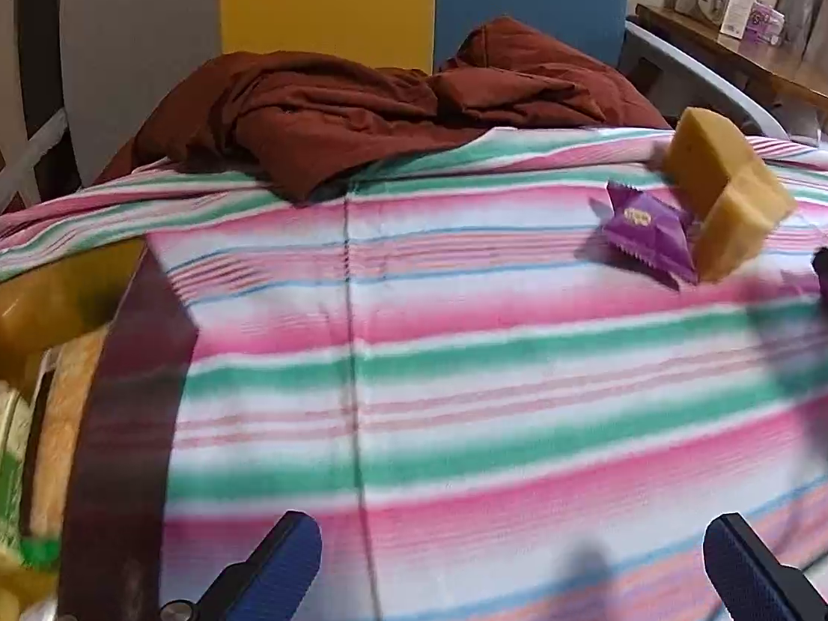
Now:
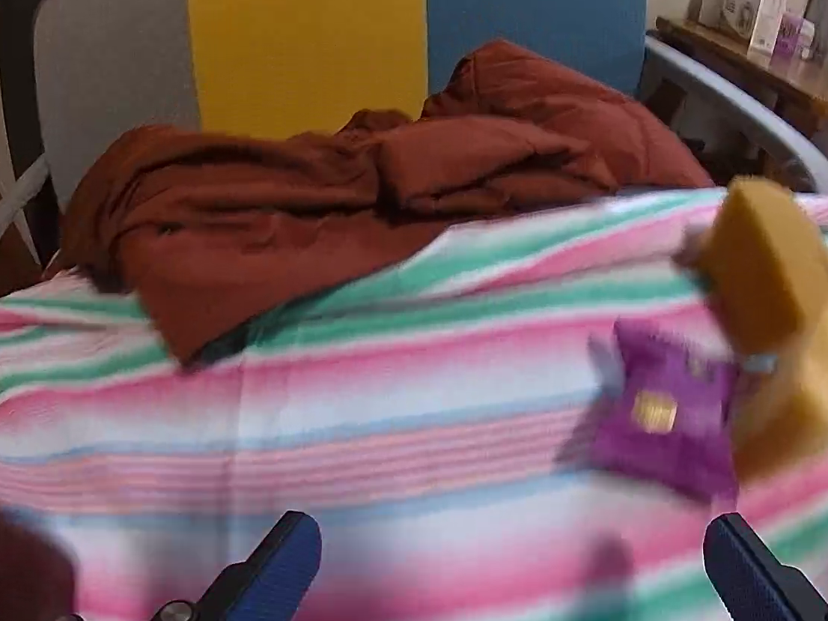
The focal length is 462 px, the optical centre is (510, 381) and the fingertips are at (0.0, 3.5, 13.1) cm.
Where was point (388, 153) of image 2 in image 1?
[446, 82]
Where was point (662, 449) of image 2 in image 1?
[644, 240]
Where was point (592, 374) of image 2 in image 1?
[592, 215]
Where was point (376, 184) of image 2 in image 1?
[435, 103]
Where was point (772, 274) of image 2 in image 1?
[713, 162]
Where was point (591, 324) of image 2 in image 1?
[589, 190]
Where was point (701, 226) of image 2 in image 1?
[665, 143]
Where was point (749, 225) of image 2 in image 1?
[697, 134]
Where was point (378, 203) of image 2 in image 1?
[437, 116]
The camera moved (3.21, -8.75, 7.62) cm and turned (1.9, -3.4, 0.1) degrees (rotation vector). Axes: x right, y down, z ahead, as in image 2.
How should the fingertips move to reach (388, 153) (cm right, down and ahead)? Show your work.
Match in image 1: (446, 82)
Lens distortion: large, but it has little effect on this depth
With the camera's turn undone = (446, 82) rotated by (-1.9, 3.4, -0.1) degrees = (474, 105)
Parallax in x = 474 − 388 = 86 px
Pixels from centre = 474 − 510 = -36 px
Depth = (focal length × move right − pixels from centre × move ahead) ÷ parallax = (462 × 3.21 − (-36) × 7.62) ÷ 86 = (1483.02 − (-274.32)) ÷ 86 = 1757.34 ÷ 86 = 20.4 cm
Right of the camera ≈ -6.0 cm
Down from the camera ≈ -11.4 cm
From the fingertips = (right, down, depth) − fingertips = (-6.0, -11.4, 20.4) − (0.0, 3.5, 13.1) = (-6.0, -14.9, 7.3) cm
Between the fingers? no
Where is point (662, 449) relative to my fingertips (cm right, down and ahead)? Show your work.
Match in image 1: (644, 240)
Lens distortion: too large to triangulate
Depth ≈ 14.4 cm
Right of the camera ≈ 5.0 cm
Down from the camera ≈ 2.2 cm
From the fingertips = (right, down, depth) − fingertips = (5.0, 2.2, 14.4) − (0.0, 3.5, 13.1) = (5.0, -1.3, 1.3) cm
Between the fingers? no
